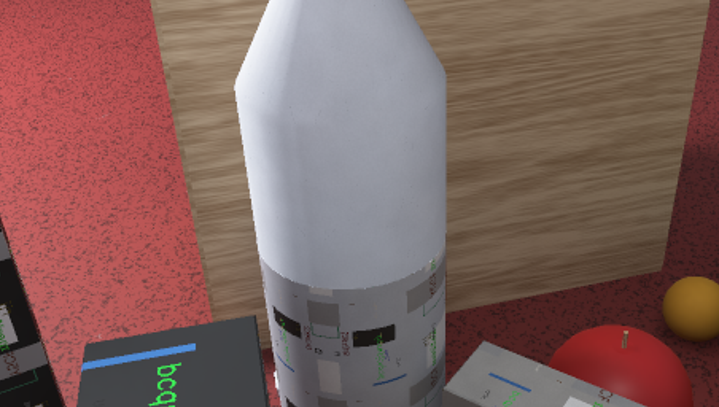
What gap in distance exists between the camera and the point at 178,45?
1.408 ft

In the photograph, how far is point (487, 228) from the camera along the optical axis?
535mm

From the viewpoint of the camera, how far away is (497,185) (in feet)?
1.703

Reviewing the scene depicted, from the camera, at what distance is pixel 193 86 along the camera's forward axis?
0.442m

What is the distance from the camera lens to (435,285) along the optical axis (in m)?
0.367

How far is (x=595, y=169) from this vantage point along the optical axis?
0.530m

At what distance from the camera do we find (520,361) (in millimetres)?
386

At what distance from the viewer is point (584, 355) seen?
1.378 feet

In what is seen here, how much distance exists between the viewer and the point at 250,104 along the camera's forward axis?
0.318 metres
